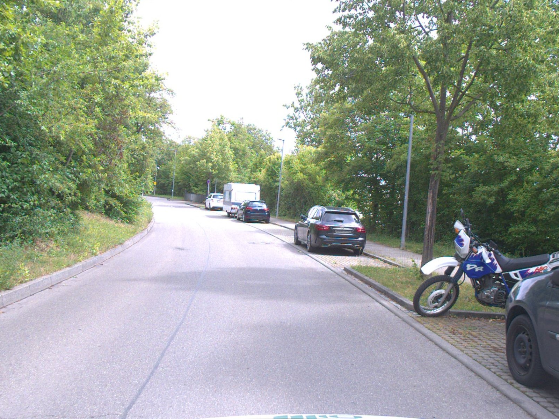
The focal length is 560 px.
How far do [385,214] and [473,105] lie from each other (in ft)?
48.6

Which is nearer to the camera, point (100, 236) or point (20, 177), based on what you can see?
point (20, 177)

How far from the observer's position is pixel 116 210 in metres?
24.1

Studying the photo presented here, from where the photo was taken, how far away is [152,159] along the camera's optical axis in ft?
90.5

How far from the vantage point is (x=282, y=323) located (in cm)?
749

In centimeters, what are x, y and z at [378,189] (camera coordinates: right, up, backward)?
(473, 92, -2674)

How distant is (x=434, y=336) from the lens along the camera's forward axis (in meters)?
6.65

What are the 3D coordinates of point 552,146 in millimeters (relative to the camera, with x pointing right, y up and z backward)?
(8620, 1908, -17664)

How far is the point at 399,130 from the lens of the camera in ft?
81.0

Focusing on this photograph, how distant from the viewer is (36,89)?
30.6 ft

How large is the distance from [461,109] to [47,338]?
8.96m

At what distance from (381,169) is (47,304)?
61.9ft

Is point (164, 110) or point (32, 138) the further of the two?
point (164, 110)

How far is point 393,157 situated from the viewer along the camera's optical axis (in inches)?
981

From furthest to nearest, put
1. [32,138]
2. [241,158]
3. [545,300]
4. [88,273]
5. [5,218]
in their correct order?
1. [241,158]
2. [88,273]
3. [32,138]
4. [5,218]
5. [545,300]

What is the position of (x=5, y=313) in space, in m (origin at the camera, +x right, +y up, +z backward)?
(-3.74, -1.34, -7.75)

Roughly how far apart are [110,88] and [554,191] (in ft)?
38.8

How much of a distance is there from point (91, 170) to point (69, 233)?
1.46 m

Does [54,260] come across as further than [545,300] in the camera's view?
Yes

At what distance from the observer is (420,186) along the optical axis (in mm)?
21923

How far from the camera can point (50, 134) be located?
11223 millimetres

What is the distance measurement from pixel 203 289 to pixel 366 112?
219 inches

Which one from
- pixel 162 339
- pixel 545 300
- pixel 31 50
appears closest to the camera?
pixel 545 300
